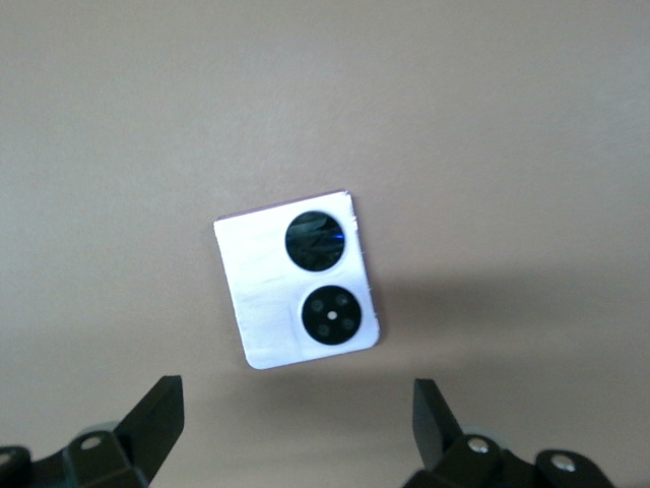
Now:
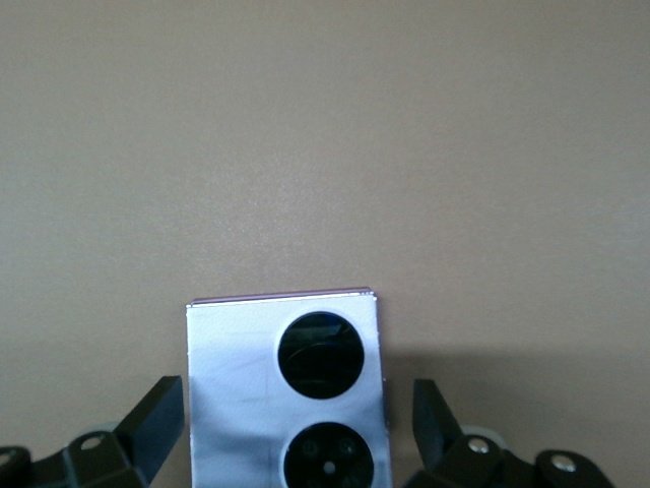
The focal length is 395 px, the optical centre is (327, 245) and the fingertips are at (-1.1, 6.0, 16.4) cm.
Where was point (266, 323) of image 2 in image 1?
[273, 225]
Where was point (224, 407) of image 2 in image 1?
[254, 287]
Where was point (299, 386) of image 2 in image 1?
[303, 265]
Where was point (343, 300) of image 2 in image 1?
[326, 200]
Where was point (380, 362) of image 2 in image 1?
[359, 243]
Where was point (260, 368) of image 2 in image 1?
[274, 257]
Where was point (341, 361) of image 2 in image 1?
[330, 243]
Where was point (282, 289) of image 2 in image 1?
[281, 200]
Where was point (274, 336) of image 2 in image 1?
[281, 232]
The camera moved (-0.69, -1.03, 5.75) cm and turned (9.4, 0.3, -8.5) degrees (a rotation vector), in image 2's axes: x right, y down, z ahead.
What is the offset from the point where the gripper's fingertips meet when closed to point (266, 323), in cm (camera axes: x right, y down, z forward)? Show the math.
Match in image 1: (273, 225)
Lens distortion: small
Without the rotation = (273, 225) rotated by (-9.4, -0.3, 8.5) degrees = (269, 282)
Disparity in y = 282 − 323 = -41 px
Pixels from centre = 282 − 245 = 37 px
Depth = (focal length × move down − pixels from centre × move ahead) ÷ disparity = (395 × (-1.03) − 37 × 5.75) ÷ (-41) = (-406.85 − 212.75) ÷ (-41) = -619.6 ÷ (-41) = 15.1 cm
Right of the camera = (x − centre x) × depth ÷ focal length = (266 − 327) × 15.1 ÷ 395 = -2.3 cm
Down from the camera = (y − centre y) × depth ÷ focal length = (323 − 245) × 15.1 ÷ 395 = 3.0 cm
From the fingertips = (right, down, depth) − fingertips = (-2.3, 3.0, 15.1) − (-1.1, 6.0, 16.4) = (-1.2, -3.0, -1.3) cm
Between the fingers? no
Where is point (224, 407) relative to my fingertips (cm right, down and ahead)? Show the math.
Match in image 1: (254, 287)
Lens distortion: small
Without the rotation = (254, 287) rotated by (-9.4, -0.3, 8.5) degrees = (239, 342)
Disparity in y = 342 − 407 = -65 px
Pixels from centre = 342 − 245 = 97 px
Depth = (focal length × move down − pixels from centre × move ahead) ÷ disparity = (395 × (-1.03) − 97 × 5.75) ÷ (-65) = (-406.85 − 557.75) ÷ (-65) = -964.6 ÷ (-65) = 14.8 cm
Right of the camera = (x − centre x) × depth ÷ focal length = (224 − 327) × 14.8 ÷ 395 = -3.9 cm
Down from the camera = (y − centre y) × depth ÷ focal length = (407 − 245) × 14.8 ÷ 395 = 6.1 cm
From the fingertips = (right, down, depth) − fingertips = (-3.9, 6.1, 14.8) − (-1.1, 6.0, 16.4) = (-2.8, 0.1, -1.6) cm
Between the fingers? maybe
